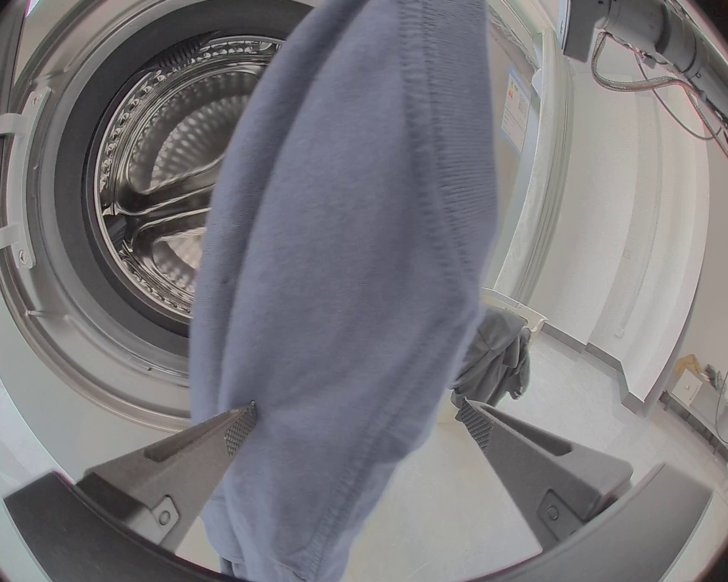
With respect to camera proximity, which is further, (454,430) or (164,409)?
(454,430)

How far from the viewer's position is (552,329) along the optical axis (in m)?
1.68

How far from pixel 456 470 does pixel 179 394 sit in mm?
575

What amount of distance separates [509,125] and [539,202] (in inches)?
67.90

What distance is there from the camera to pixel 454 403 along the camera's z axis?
437 millimetres

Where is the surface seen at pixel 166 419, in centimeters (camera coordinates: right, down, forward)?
(-18.4, 12.1, 14.3)

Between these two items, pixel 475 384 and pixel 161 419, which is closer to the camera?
pixel 161 419

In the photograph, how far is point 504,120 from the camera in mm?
194

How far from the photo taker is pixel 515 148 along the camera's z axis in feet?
0.72

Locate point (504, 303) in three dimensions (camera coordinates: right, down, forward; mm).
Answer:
(514, 45, 738)

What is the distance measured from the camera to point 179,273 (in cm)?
34.8

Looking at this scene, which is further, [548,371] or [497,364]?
[548,371]

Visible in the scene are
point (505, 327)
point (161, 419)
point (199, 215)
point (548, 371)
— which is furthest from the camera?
point (548, 371)

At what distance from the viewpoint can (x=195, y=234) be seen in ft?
1.12

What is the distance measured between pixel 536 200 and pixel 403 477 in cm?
188.1

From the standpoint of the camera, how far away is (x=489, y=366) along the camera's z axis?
40.7 centimetres

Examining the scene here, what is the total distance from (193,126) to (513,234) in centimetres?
178.5

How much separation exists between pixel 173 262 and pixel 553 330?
2541 millimetres

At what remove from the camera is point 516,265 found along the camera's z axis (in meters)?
1.48

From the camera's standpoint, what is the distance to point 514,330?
39.2cm

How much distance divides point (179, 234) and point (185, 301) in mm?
130

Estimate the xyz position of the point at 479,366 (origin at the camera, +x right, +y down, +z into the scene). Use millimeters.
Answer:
(234, 151, 407)

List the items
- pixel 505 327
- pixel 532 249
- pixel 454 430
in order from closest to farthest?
pixel 505 327
pixel 454 430
pixel 532 249
